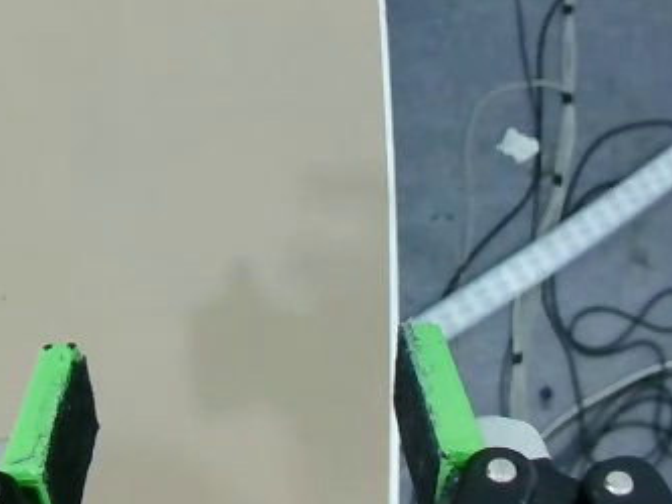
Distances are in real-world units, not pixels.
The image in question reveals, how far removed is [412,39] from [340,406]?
97.9cm

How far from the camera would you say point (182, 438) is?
343 mm

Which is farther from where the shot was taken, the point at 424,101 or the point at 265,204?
the point at 424,101

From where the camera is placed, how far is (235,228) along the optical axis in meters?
0.338

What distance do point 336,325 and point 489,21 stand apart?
101.7 cm

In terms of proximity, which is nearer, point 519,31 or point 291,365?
point 291,365

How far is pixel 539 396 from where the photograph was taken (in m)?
1.267

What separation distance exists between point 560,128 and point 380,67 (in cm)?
99.2

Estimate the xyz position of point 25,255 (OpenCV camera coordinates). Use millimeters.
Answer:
(-148, 3, 329)

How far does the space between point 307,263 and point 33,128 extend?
147 millimetres

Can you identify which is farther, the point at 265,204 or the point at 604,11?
the point at 604,11

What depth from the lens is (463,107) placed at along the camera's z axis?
1.230 metres

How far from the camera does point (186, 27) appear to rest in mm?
330

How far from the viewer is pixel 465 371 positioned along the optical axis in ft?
4.124

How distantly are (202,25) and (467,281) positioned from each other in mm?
977

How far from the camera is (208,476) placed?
34.6 centimetres

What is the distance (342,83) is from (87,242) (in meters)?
0.142

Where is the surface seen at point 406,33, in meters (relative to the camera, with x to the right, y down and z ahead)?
(0.127, -0.372, 1.215)

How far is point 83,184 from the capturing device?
12.98 inches

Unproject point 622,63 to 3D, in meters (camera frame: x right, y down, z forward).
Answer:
(0.536, -0.335, 1.251)

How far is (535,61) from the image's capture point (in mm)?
1236
